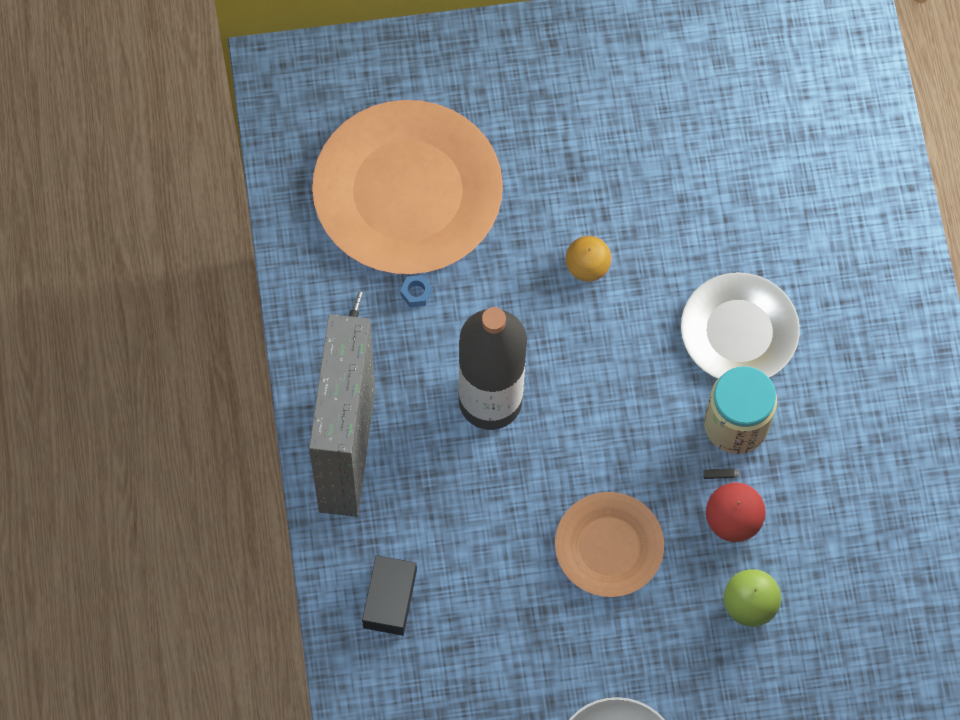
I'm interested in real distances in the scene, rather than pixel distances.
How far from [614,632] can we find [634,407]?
1.052 feet

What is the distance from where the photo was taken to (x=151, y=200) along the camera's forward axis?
4.828 metres

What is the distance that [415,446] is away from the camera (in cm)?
375.2

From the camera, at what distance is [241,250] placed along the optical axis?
4797 millimetres

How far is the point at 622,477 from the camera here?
12.271 ft

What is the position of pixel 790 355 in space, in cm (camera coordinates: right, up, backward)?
(42.9, 0.6, -378.7)

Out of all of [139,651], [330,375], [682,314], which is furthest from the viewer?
[139,651]

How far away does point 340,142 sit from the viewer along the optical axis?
3.894 meters

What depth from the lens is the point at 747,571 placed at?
3.637 metres

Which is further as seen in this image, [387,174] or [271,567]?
[271,567]

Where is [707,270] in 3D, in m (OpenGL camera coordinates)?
(0.319, 0.126, -3.848)

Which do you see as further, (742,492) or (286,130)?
(286,130)

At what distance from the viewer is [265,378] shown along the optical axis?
471.5cm

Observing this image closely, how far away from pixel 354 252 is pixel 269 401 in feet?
2.998

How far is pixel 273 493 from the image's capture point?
182.78 inches

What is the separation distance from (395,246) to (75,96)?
1251mm

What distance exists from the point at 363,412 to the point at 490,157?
0.489 metres
